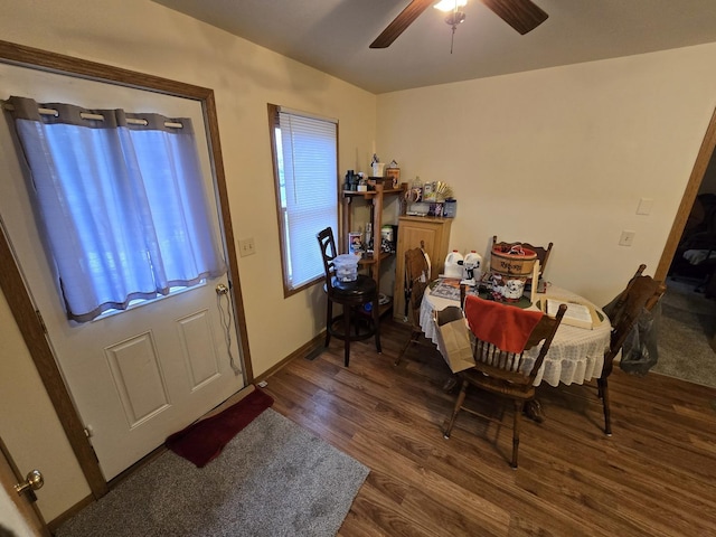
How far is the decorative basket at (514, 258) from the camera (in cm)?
181.6
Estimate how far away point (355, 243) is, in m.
2.801
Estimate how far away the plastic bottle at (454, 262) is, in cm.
232.2
